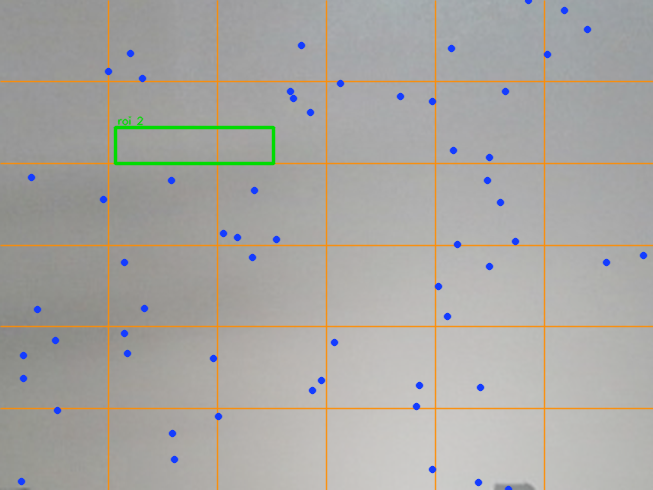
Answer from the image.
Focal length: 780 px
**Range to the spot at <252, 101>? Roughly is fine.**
The camera is 60 cm from the spot at <252, 101>.

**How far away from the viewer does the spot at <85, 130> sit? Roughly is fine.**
Close to 61 cm.

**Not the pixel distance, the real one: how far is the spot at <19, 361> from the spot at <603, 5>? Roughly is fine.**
Straight line: 55 cm.

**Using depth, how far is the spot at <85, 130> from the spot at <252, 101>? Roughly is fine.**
Best guess: 13 cm.

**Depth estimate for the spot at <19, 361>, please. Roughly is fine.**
It's roughly 66 cm from the lens.

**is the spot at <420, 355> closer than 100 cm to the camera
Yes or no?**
Yes

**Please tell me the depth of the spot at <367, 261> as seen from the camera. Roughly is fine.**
Its depth is about 63 cm.

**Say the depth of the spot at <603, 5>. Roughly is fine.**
58 cm or so.

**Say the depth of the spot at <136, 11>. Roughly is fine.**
Approximately 59 cm.

